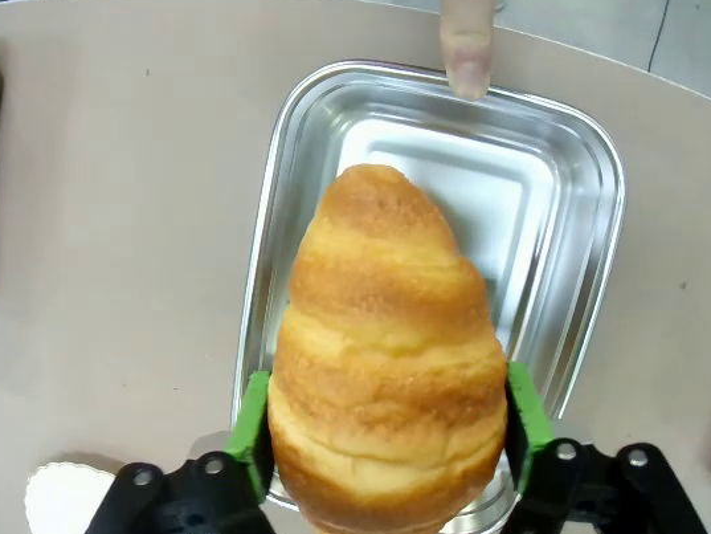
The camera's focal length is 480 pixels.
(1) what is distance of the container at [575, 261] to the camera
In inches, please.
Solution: 7.0 in
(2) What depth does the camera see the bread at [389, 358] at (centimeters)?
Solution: 10.0 cm
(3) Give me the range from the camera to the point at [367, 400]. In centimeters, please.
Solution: 9.8 cm
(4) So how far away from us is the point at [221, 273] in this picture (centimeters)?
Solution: 23.7 cm
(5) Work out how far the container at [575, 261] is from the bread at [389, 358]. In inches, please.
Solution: 4.4 in
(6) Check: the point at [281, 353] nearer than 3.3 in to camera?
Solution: no
